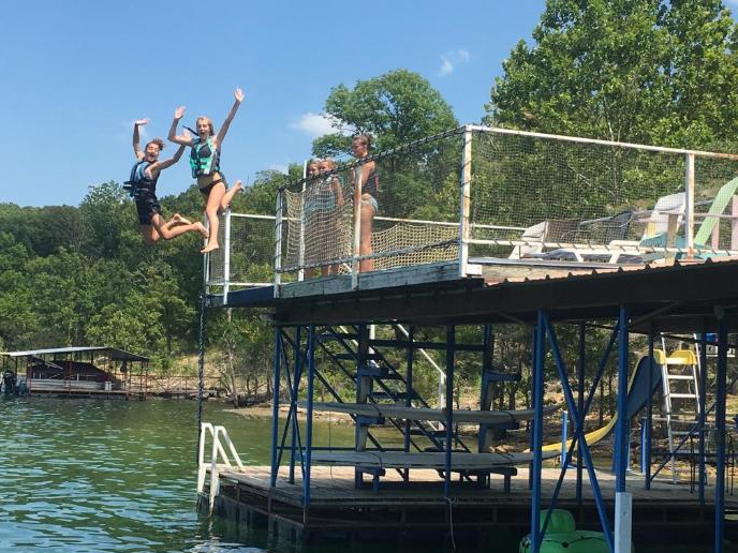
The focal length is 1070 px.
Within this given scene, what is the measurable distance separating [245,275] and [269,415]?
36640 millimetres

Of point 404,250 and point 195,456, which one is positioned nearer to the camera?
point 404,250

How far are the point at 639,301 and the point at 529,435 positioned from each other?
2713 cm

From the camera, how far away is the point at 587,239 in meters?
14.6

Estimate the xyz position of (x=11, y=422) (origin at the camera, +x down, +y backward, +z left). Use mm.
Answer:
(6022, -43394, 14718)

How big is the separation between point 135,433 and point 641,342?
62.8 ft

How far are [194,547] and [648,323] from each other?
7806mm

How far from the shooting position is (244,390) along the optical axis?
73.6 meters

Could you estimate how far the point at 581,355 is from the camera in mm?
16896

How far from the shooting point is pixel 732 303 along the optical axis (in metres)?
12.1

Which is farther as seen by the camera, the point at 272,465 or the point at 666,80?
the point at 666,80

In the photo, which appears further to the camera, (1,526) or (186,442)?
(186,442)

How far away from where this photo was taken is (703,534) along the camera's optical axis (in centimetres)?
1865

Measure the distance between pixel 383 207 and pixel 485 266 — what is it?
2.42m

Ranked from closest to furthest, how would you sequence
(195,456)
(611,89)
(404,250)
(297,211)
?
1. (404,250)
2. (297,211)
3. (195,456)
4. (611,89)

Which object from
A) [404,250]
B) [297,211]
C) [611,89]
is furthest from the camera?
[611,89]

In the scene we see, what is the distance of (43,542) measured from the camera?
54.3ft

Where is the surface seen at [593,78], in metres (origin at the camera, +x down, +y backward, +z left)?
(-8.36, -46.01, -9.49)

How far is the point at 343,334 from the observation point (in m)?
18.8

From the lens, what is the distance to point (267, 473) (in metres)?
20.4

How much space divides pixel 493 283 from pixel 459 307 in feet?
3.69

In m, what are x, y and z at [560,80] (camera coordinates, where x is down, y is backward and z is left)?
(-8.44, -46.91, -8.26)

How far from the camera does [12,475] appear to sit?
83.4ft
